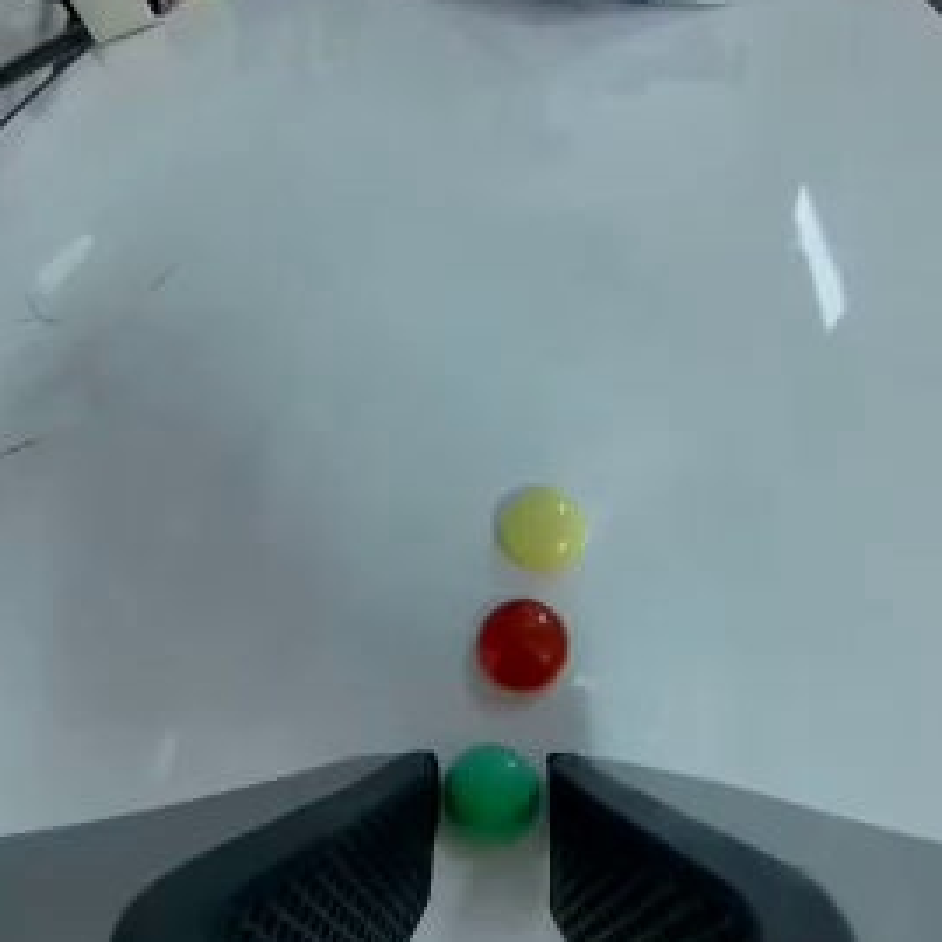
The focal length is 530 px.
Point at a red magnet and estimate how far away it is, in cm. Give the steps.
Position in the image: (523, 646)
Opposite edges: (478, 646), (569, 646)
Apparent size = 569 − 478 = 91 px
Physical size ≈ 2.2 cm
Distance from the camera = focal length × physical size ÷ apparent size = 530 × 2.2 ÷ 91 = 12.8 cm
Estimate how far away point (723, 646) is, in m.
0.122
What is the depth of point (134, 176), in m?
0.255
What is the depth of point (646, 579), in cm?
13.1
